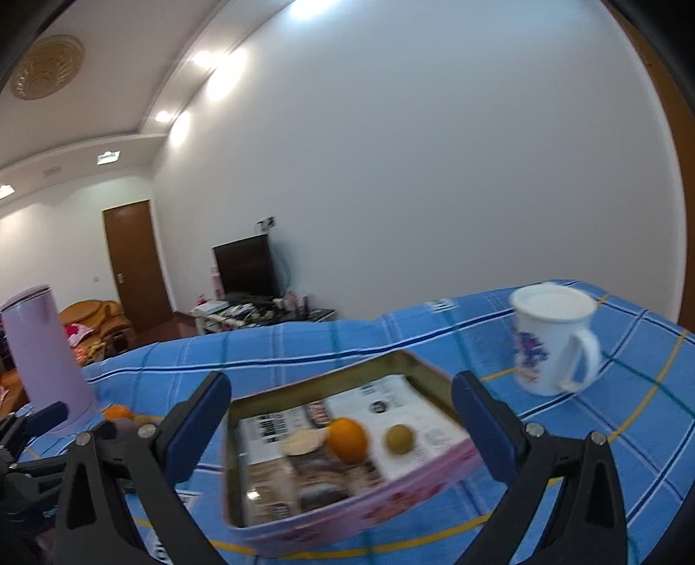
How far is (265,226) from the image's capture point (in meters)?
1.828

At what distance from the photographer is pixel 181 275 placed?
3.305 meters

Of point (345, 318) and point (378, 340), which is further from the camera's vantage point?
point (345, 318)

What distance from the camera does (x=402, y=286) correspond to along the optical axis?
1.322 metres

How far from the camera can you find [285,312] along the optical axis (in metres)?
1.612

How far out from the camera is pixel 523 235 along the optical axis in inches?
34.42

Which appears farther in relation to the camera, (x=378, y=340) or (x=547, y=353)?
(x=378, y=340)

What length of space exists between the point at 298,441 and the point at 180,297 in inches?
166.80

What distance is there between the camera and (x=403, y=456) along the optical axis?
0.188m

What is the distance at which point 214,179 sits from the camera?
6.946 feet

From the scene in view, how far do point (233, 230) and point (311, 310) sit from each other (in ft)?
3.532

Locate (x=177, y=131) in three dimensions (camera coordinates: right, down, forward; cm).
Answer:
(-206.8, -212.3, 245.0)

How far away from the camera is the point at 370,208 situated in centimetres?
129.9

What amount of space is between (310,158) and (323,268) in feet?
2.234

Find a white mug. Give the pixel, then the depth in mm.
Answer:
(552,339), 182 mm

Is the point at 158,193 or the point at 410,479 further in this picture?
the point at 158,193

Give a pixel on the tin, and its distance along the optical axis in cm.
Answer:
(369,517), 12.6 cm

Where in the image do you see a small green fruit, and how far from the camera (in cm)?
[400,439], 19.1 cm

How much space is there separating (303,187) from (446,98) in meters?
0.978

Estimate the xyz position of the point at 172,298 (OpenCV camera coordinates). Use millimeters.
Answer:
(-2821, 14, 3896)
